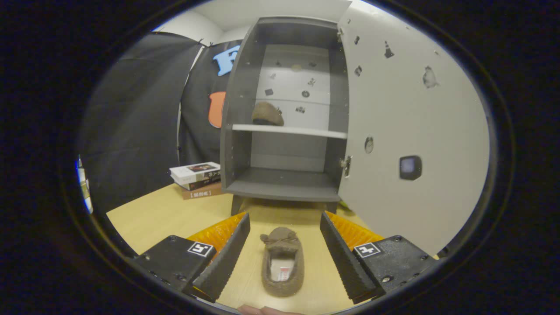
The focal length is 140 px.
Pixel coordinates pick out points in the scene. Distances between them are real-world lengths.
straight-line distance the point at (205,130) to the point at (246,153)	484 millimeters
straight-line distance the shoe at (267,114) to the stickers at (305,93)	323 millimeters
straight-line distance the point at (407,177) to the point at (277,171)	476 millimeters
straight-line distance the point at (309,178) to the shelf at (288,130)	232 millimeters
straight-line distance the point at (207,233) to the point at (249,135)	514 millimeters
the shoe at (267,114) depth	386 millimeters
the point at (246,153) camera distance	544 millimeters
the point at (207,233) camera depth	94 millimeters
